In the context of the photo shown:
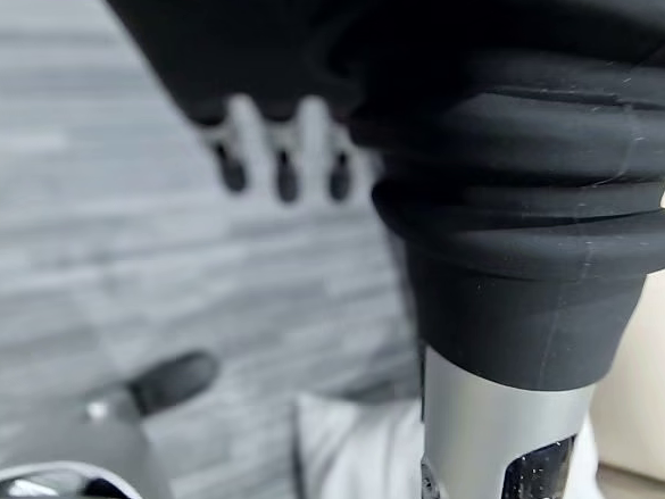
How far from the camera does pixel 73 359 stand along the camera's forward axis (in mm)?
509

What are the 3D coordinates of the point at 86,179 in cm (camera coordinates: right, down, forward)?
(-37.6, -10.8, 54.9)

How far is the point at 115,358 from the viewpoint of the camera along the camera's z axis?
1.729 feet

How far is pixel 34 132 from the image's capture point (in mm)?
530

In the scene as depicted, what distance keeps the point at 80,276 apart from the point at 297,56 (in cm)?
58.3

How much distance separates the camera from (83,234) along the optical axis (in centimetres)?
53.7

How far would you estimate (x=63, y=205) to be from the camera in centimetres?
53.2

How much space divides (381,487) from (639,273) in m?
0.509

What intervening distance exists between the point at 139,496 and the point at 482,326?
1.078 ft

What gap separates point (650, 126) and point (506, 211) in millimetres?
26

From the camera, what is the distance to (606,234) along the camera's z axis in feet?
0.223

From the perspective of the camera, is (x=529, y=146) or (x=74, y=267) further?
(x=74, y=267)

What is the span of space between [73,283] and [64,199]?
0.416ft

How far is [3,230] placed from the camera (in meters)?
0.501

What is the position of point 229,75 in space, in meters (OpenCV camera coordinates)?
(-0.025, -0.042, 0.087)

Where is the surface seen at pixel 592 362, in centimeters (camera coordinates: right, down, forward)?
(6.0, 2.6, 8.2)

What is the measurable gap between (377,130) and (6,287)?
0.633 m

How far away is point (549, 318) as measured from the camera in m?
0.077

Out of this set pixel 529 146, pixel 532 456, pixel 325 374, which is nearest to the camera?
pixel 529 146

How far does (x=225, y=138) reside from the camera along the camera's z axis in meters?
0.124

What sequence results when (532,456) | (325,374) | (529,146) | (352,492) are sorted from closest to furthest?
(529,146) < (532,456) < (352,492) < (325,374)

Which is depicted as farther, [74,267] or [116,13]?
[74,267]

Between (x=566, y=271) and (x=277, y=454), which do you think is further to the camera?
(x=277, y=454)
